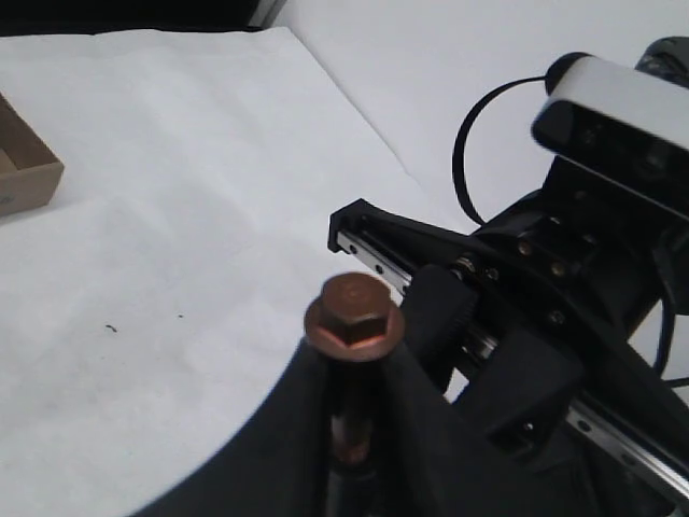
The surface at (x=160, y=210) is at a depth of 19 inches.
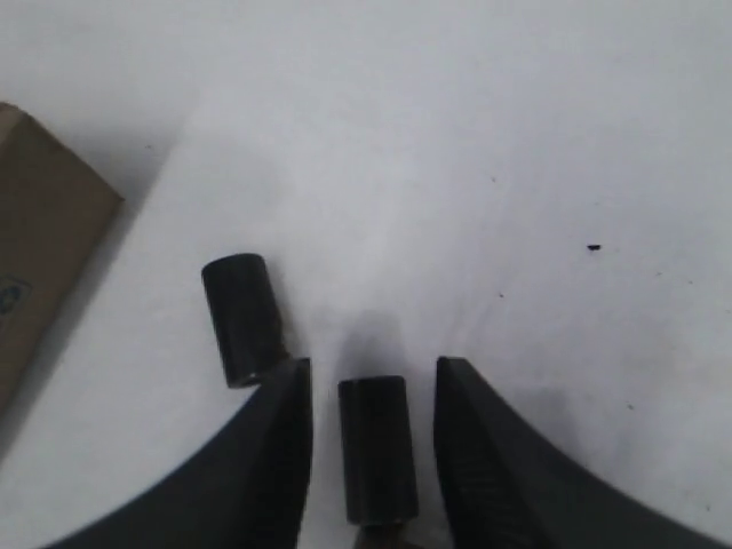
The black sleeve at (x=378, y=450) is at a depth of 6 inches.
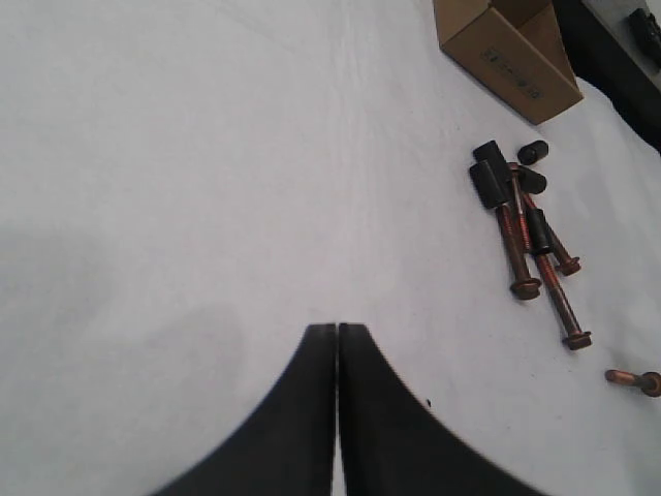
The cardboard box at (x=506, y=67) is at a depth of 17 inches.
